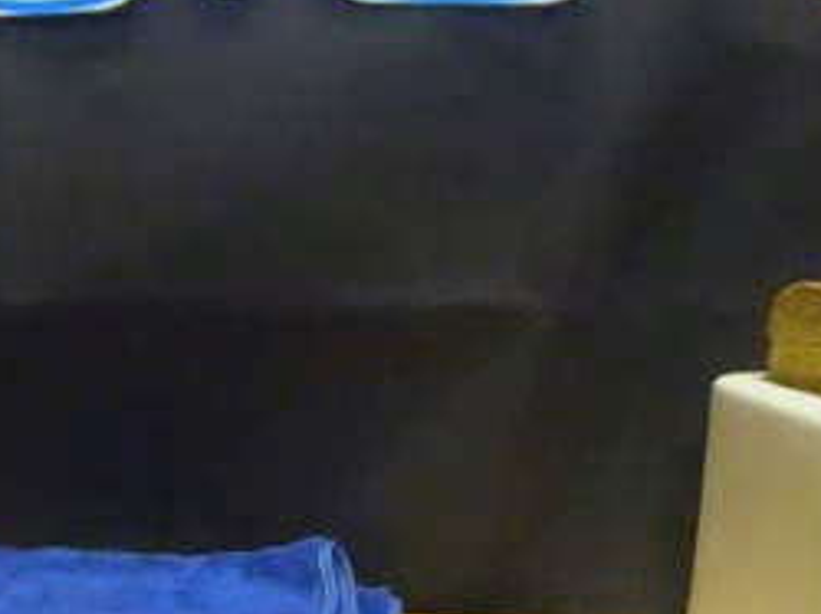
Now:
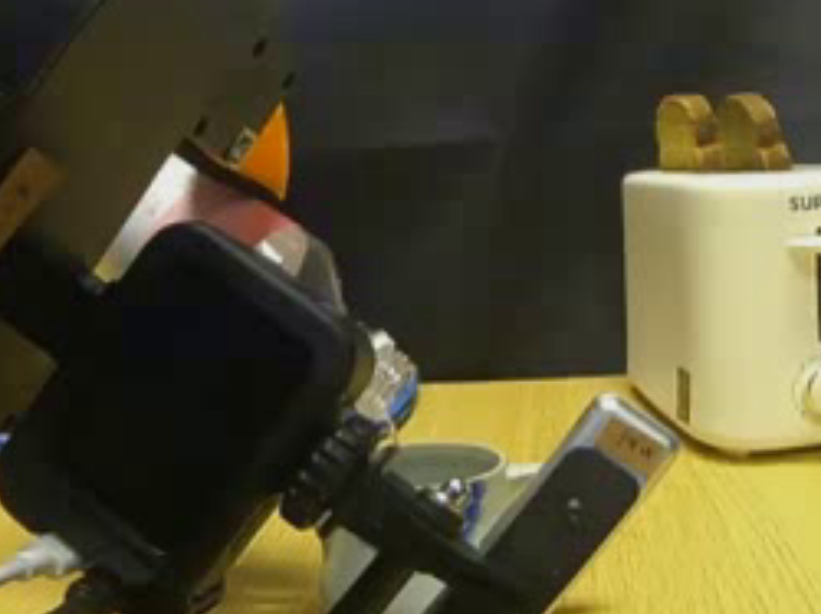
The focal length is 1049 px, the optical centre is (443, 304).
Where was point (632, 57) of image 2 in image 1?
[720, 205]
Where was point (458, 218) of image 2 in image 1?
[475, 403]
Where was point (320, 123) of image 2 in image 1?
[306, 260]
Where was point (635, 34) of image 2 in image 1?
[727, 175]
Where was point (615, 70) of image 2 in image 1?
[698, 220]
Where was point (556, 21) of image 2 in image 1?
[632, 149]
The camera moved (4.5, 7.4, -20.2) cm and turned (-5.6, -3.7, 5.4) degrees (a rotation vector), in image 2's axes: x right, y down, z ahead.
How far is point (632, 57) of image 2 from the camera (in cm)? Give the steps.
Same point in image 1: (720, 205)
Lens distortion: too large to triangulate
Estimated depth ~ 73.7 cm
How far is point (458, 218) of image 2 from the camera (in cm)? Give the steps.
Same point in image 1: (475, 403)
Lens distortion: too large to triangulate
Estimated depth ~ 75.9 cm
